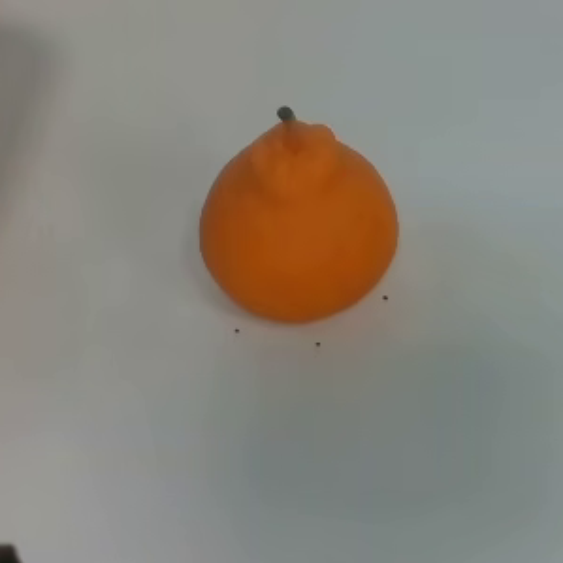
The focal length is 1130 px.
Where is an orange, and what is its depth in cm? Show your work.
Location: (298, 225)
Opposite edges: (230, 298), (365, 159)
Span in the image = √((365 − 230)² + (298 − 159)²) = 194 px
Actual span ≈ 8.1 cm
Distance = focal length × actual span ÷ span in the image = 1130 × 8.1 ÷ 194 = 47.2 cm
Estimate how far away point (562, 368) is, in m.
0.47
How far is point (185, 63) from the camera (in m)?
0.62
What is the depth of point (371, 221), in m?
0.46
